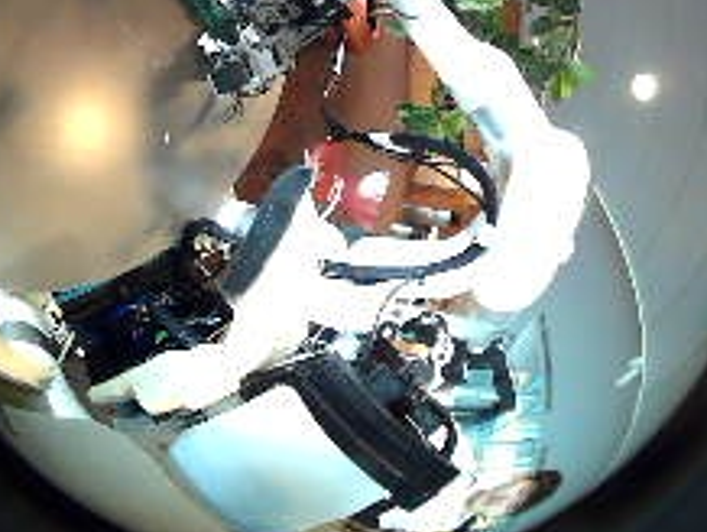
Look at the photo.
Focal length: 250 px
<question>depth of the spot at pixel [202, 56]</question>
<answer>about 9.6 in</answer>
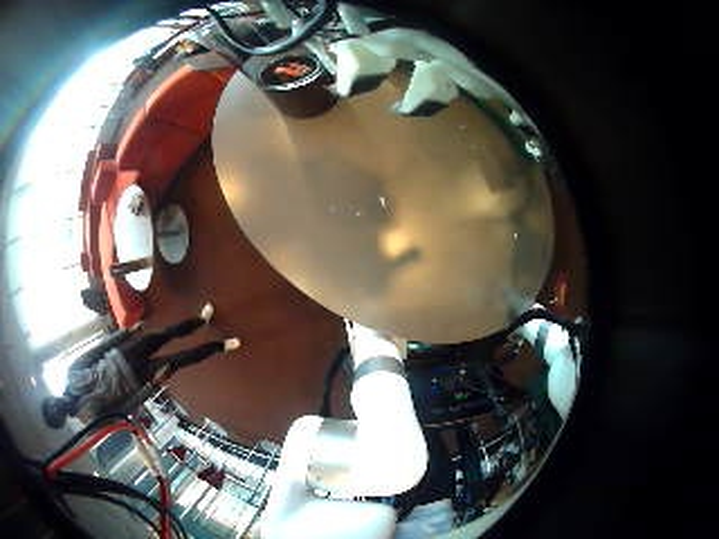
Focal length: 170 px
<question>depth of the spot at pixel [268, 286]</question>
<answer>about 47.4 in</answer>
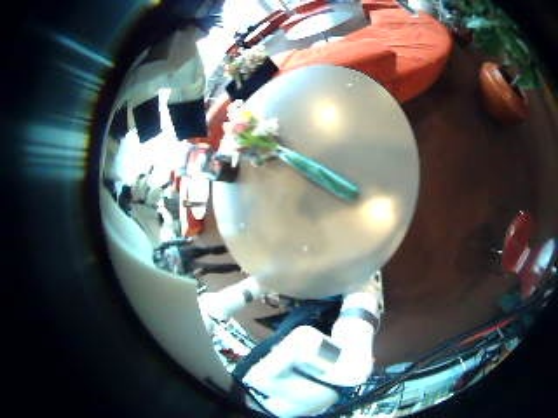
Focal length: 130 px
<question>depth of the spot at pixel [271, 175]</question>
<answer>about 16.4 in</answer>
